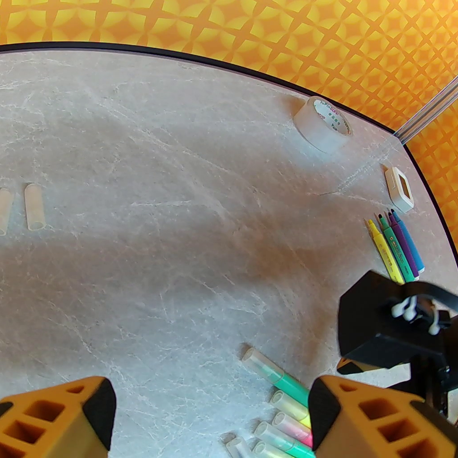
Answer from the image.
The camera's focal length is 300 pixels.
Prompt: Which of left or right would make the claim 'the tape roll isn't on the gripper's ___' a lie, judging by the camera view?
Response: right

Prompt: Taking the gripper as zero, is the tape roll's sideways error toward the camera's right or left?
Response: right

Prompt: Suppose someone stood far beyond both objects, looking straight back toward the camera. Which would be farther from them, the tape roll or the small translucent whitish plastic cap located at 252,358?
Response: the small translucent whitish plastic cap

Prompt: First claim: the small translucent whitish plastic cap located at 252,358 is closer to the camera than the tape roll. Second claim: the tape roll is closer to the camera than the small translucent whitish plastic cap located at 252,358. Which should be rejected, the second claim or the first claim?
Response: the second claim

